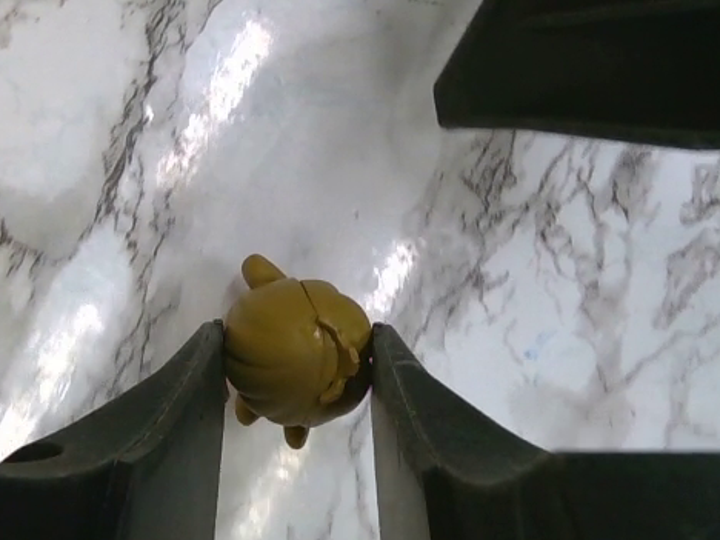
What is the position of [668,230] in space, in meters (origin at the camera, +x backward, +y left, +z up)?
(-0.234, -0.117, 0.015)

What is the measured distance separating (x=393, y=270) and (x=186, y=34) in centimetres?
9.9

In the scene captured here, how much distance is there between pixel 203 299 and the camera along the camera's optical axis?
18.5 centimetres

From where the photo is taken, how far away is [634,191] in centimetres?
22.9

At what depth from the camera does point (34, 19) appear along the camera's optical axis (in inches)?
6.60

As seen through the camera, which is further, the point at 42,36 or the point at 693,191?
the point at 693,191

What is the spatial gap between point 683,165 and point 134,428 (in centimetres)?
22.6

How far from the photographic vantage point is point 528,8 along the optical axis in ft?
0.426

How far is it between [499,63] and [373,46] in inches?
2.68

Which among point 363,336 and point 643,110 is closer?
point 643,110

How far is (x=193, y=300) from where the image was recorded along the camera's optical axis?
184 millimetres

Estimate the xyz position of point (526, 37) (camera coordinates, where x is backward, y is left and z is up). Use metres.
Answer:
(-0.133, -0.036, 0.051)

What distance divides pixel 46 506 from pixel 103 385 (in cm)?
13.6

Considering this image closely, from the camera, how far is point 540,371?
0.722 feet

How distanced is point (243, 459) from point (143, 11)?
14.2cm

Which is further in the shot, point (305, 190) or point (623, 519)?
point (305, 190)

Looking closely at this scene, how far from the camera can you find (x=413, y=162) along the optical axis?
0.203 m

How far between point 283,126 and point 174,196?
4.1 centimetres

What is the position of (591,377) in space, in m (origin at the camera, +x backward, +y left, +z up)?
(-0.226, -0.085, -0.040)

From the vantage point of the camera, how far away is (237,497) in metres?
0.190

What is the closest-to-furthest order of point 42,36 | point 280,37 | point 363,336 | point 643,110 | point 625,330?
point 643,110 < point 363,336 < point 42,36 < point 280,37 < point 625,330

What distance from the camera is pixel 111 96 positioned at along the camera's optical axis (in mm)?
175

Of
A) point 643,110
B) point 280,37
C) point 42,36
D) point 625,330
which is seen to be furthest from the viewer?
point 625,330
